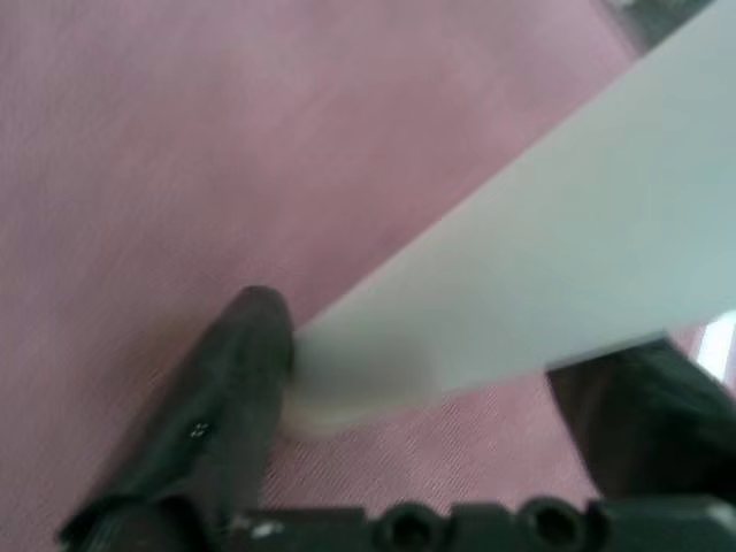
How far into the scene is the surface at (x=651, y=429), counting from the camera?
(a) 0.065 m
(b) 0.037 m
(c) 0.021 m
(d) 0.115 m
(a)
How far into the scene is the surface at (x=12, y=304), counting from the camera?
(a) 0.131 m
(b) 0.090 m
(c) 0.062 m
(b)
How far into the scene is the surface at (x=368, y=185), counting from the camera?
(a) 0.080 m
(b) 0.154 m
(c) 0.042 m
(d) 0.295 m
(b)
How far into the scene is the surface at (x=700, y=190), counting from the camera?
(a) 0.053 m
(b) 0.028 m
(a)
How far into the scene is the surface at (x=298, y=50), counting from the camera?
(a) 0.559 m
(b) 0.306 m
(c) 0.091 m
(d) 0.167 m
(d)
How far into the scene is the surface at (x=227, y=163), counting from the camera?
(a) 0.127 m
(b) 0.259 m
(a)
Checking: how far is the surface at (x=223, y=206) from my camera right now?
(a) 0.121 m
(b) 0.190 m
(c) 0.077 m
(a)
